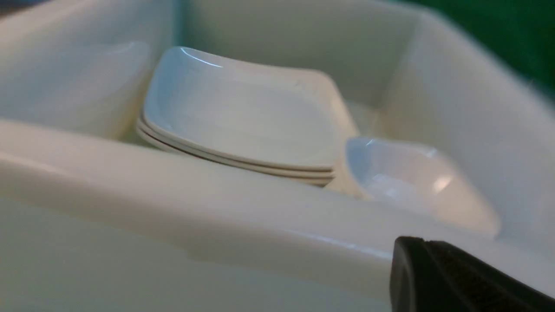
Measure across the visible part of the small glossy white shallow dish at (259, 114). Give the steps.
Real size ≈ 23.0 cm
Edges: (148, 93), (357, 130)
Apparent size = √((357 − 148)² + (130 − 93)²) = 212 px
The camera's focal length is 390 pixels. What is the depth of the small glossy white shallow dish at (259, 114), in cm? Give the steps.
Depth = focal length × real size ÷ apparent size = 390 × 23.0 ÷ 212 = 42.3 cm
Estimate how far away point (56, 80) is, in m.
0.251
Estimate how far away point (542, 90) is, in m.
0.619
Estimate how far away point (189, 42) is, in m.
0.565
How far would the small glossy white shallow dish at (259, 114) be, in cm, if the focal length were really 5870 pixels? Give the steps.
Depth = focal length × real size ÷ apparent size = 5870 × 23.0 ÷ 212 = 636.8 cm
